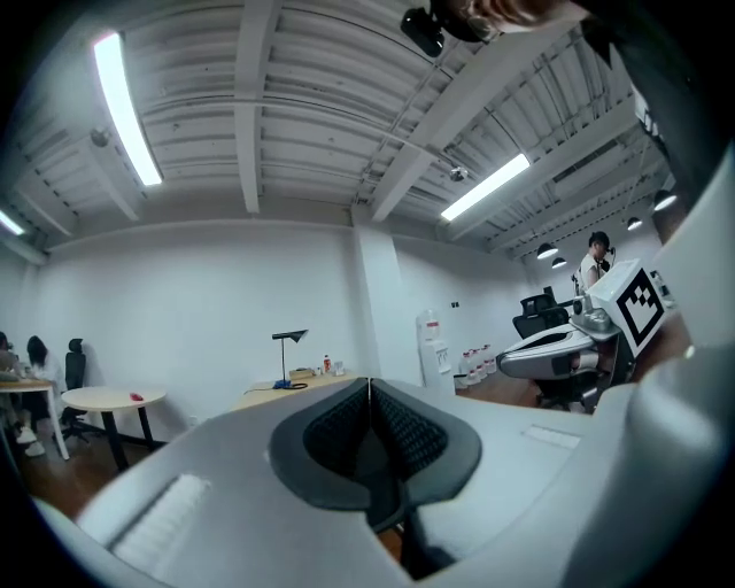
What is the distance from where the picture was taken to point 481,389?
208.4 centimetres

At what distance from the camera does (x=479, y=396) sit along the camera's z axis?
1.905 meters

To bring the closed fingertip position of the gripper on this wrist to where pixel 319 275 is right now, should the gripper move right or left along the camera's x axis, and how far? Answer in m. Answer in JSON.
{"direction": "left", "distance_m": 0.599}

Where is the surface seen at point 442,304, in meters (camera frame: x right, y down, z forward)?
(1.347, 0.231, 2.897)

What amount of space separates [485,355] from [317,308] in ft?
9.925

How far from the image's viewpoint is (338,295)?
7.064ft

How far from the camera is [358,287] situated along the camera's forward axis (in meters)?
2.309

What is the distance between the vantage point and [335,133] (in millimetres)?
1385

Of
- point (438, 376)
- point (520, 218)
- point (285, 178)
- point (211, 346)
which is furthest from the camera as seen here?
point (520, 218)

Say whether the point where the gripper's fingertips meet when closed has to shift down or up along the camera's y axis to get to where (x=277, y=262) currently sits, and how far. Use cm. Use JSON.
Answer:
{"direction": "up", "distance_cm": 40.9}

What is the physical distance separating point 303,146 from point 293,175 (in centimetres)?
41.5

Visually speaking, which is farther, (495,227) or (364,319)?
(495,227)

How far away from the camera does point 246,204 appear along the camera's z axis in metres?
1.670

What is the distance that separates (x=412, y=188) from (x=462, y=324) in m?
2.547

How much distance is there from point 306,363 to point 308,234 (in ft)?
5.322

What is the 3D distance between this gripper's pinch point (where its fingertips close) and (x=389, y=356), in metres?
1.984

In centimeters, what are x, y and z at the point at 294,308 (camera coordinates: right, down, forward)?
(-82.9, 18.9, 188.5)

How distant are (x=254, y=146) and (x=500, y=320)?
5.485 meters

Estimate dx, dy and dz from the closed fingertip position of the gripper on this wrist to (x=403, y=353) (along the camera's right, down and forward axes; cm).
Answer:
(45.0, 70.9, 193.3)

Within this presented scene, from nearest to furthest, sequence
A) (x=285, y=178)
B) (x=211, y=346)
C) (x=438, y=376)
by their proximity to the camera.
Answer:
(x=211, y=346)
(x=285, y=178)
(x=438, y=376)

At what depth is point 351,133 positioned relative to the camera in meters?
1.411

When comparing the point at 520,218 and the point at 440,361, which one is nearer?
the point at 440,361

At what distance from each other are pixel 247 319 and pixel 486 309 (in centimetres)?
447.8

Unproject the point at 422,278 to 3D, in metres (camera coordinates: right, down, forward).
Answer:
(0.935, -0.228, 2.826)

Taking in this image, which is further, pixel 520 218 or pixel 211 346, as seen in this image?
pixel 520 218

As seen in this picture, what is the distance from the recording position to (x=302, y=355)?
70.45 inches

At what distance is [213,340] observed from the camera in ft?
4.625
